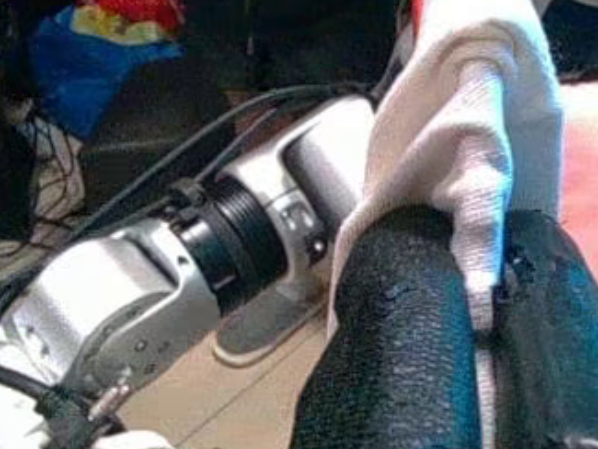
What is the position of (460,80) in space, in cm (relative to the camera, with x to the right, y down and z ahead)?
(1.7, -1.5, 7.6)

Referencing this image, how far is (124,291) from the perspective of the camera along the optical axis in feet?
1.117

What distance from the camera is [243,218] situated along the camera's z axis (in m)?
0.362

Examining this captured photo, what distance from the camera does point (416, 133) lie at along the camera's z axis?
8.3cm

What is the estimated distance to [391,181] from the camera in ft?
0.263

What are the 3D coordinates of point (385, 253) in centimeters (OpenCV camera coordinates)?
(0.9, 0.3, 7.3)

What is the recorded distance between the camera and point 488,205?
7.2 cm

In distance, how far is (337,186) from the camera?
0.352 metres

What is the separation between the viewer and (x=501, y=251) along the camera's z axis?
0.073m

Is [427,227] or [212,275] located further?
[212,275]

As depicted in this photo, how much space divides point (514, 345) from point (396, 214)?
0.021 metres

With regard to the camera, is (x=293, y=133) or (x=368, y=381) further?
(x=293, y=133)

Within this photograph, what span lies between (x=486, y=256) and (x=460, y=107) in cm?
1.5

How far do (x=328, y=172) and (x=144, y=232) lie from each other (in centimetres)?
9.0

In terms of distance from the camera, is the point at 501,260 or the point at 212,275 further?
the point at 212,275

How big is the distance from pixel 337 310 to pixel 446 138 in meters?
0.020

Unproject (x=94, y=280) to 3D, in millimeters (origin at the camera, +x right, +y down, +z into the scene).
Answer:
(-88, 24, 345)

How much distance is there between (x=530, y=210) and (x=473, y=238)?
16 millimetres

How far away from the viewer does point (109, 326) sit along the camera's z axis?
335 mm

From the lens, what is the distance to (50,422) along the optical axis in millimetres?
262
